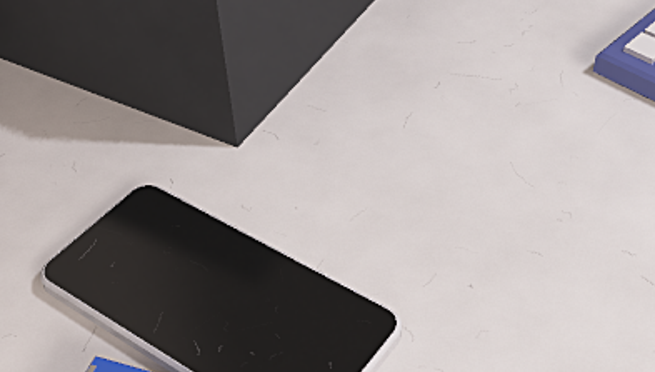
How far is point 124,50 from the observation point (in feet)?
1.487

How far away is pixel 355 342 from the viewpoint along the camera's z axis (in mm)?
363

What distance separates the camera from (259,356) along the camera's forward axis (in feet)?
1.183

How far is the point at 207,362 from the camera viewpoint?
0.359m

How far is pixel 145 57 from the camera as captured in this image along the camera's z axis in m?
0.448

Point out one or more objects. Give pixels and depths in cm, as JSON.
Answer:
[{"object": "phone", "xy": [224, 307], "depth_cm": 37.8}]

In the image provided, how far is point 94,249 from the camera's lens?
1.321 feet
